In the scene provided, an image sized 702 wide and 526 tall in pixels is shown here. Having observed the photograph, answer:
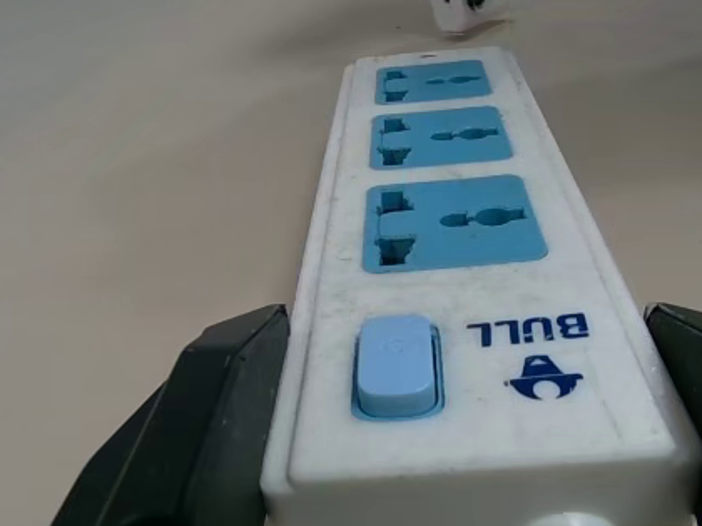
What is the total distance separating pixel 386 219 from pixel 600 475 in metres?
0.067

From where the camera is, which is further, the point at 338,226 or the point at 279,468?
the point at 338,226

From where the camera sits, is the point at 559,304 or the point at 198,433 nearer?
the point at 198,433

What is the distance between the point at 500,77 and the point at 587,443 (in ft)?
0.477

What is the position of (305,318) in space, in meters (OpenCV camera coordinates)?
(-0.007, 0.009, 0.108)

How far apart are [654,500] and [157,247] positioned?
0.160m

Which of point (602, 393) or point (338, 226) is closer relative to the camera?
point (602, 393)

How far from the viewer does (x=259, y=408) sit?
8.5cm

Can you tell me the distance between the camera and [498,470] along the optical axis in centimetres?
7.8

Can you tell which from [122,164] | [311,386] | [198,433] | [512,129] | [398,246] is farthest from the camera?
[122,164]

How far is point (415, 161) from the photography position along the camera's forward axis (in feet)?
0.498

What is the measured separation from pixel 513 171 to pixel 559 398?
0.230 ft

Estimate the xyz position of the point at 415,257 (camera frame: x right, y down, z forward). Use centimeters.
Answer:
(1.1, -0.1, 11.6)

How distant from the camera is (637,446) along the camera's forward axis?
0.246 feet

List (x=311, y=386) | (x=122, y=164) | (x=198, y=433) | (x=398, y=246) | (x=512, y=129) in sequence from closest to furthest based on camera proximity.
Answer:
(x=198, y=433) → (x=311, y=386) → (x=398, y=246) → (x=512, y=129) → (x=122, y=164)

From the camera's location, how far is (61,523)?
63mm

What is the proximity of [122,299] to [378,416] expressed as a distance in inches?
4.55

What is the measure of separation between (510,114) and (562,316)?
90 millimetres

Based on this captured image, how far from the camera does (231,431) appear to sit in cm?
7.3

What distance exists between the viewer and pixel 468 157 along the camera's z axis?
0.151m

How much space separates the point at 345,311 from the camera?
10.6 centimetres

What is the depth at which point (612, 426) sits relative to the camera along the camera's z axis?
7.8 centimetres

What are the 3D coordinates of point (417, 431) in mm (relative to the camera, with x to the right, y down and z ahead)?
(8, 22, 84)
